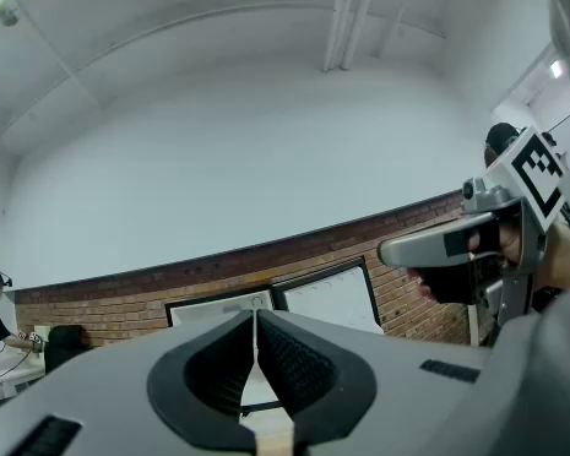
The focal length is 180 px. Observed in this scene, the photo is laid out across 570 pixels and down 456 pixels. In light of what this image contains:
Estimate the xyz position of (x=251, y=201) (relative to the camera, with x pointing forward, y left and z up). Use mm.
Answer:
(992, 179, 145)

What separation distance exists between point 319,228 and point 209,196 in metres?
0.64

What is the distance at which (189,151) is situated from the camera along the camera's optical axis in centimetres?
102.5

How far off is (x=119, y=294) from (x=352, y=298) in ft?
4.47

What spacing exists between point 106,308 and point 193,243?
33.85 inches

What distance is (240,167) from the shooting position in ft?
3.38

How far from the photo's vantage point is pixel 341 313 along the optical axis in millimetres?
640

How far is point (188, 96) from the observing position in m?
1.14

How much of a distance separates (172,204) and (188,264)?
37.4cm

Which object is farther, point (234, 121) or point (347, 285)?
point (234, 121)

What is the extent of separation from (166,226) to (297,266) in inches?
31.09

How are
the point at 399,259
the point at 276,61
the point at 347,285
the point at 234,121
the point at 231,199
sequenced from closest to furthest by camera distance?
the point at 399,259
the point at 347,285
the point at 231,199
the point at 234,121
the point at 276,61

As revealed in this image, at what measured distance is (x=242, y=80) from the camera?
1215 millimetres

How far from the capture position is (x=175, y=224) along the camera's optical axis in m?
0.92

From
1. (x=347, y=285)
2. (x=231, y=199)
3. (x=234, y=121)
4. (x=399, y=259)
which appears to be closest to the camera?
(x=399, y=259)

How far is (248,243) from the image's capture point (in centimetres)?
94.1

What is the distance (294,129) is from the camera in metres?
1.13

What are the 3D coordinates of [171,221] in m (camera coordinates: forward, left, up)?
(0.916, 0.636, 0.036)

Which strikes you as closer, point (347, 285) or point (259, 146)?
point (347, 285)

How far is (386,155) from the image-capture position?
3.836ft

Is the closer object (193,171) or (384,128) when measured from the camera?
(193,171)

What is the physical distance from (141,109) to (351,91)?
1.73 m

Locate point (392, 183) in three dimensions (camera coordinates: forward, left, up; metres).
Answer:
(1.122, -0.701, 0.282)
